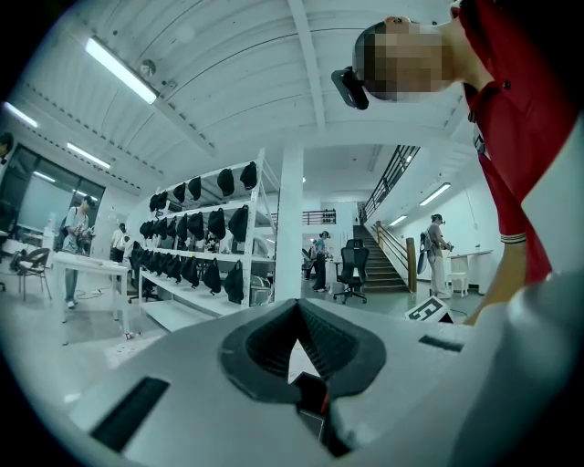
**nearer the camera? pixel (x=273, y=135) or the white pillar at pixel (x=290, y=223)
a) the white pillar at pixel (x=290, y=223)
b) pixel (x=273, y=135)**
a

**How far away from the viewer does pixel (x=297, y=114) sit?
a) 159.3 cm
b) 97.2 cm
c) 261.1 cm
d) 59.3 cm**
a

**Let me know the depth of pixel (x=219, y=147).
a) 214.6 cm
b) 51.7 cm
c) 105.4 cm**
a

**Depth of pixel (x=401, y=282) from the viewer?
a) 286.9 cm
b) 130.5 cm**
a

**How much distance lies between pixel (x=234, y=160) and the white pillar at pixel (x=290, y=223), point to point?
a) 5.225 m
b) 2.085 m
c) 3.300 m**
b

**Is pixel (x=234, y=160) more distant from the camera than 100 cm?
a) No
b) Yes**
b

